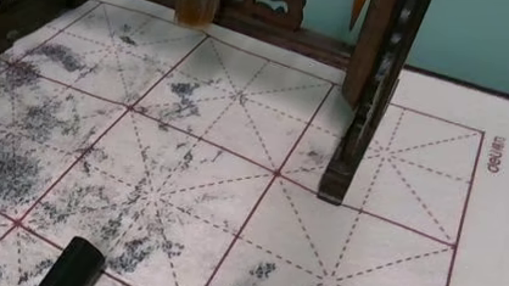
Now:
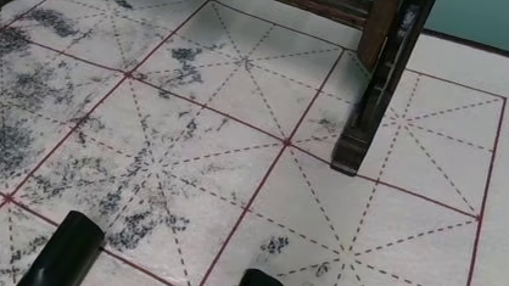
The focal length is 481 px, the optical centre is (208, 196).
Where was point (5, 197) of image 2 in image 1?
[14, 222]
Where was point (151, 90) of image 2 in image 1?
[151, 123]
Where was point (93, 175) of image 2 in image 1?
[96, 203]
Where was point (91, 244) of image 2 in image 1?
[93, 267]
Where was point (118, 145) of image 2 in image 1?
[120, 174]
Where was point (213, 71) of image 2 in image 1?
[210, 105]
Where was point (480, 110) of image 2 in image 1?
[459, 143]
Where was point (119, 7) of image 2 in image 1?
[123, 43]
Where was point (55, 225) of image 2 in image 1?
[60, 249]
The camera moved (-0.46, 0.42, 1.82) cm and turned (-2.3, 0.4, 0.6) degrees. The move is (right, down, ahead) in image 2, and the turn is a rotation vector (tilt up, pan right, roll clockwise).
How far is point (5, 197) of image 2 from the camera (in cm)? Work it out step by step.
In image 1: (14, 222)
Lens distortion: small
Without the rotation = (14, 222) rotated by (2.3, -0.4, -0.6) degrees = (11, 205)
Shift in y = 205 - 197 = 8 px, too small to triangulate
Depth by eye ~ 22.3 cm
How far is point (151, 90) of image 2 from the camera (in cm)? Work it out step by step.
In image 1: (151, 123)
Lens distortion: small
Without the rotation = (151, 123) rotated by (2.3, -0.4, -0.6) degrees = (146, 104)
Shift in y = 104 - 90 = 14 px
Pixels from centre = 104 - 196 = -92 px
Depth = (focal length * move down - pixels from centre * move ahead) / shift = (481 * 0.42 - (-92) * 1.82) / 14 = (202.02 - (-167.44)) / 14 = 369.46 / 14 = 26.4 cm
